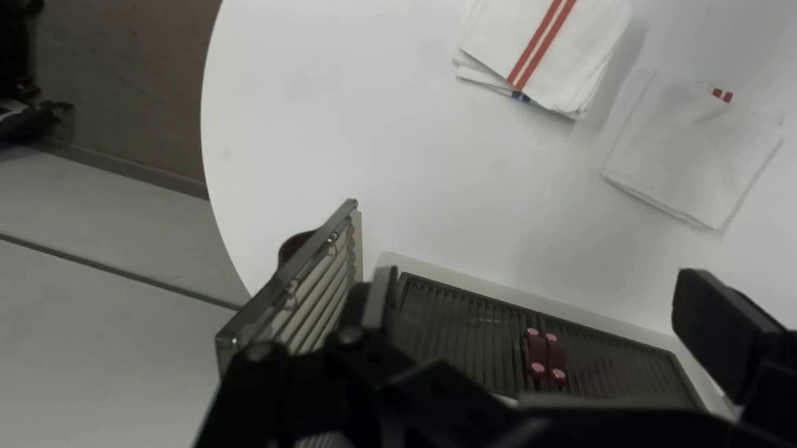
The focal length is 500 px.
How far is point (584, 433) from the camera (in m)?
0.087
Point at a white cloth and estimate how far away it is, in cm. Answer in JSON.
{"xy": [696, 141], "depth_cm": 63.3}
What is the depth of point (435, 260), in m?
0.758
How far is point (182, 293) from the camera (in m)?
1.119
